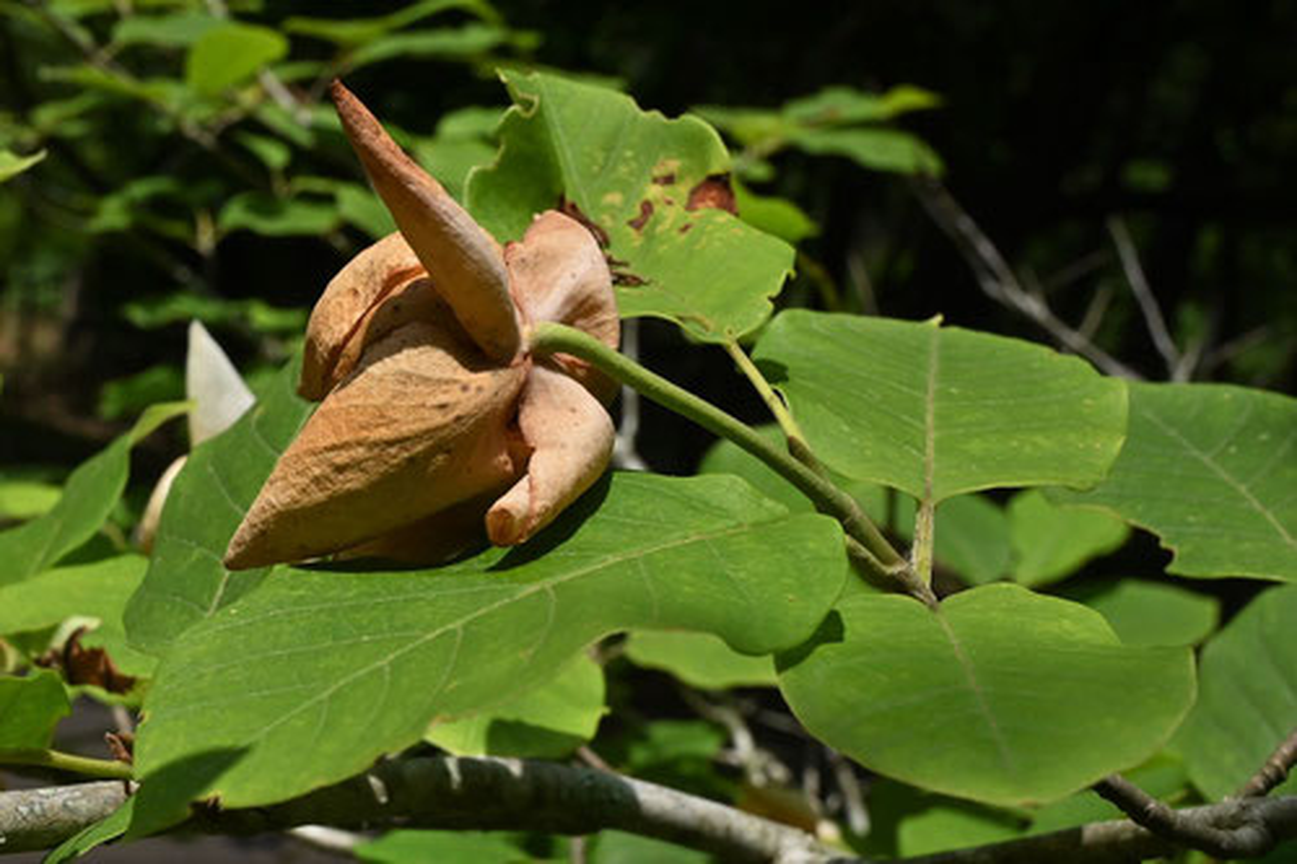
The distance between the lens and the green stem @ column 730, row 432 is 32.5 centimeters.
In this image, the depth of the brown dried petal @ column 387, row 450 is roughly 29.3 centimeters.
The surface at column 491, row 470 lies at roughly 30.5 centimeters from the camera.
Between the surface at column 665, row 613 and the surface at column 706, row 250, the one lying at greater depth is the surface at column 706, row 250.
The surface at column 330, row 496 sits 29.6 centimeters from the camera.
